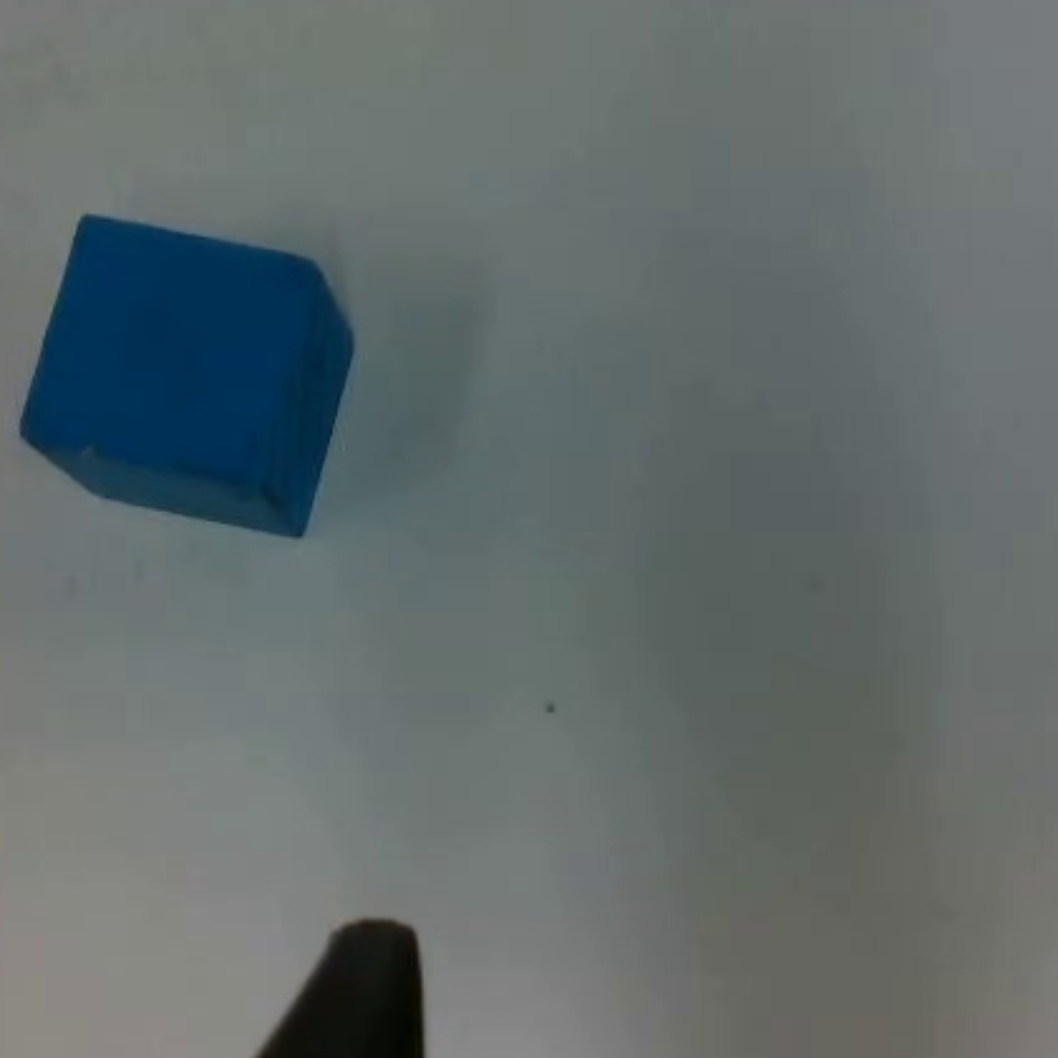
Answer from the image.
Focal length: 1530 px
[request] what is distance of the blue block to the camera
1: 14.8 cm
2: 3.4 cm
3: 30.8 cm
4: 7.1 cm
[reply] 3: 30.8 cm
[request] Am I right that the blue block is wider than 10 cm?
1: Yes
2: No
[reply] 2: No
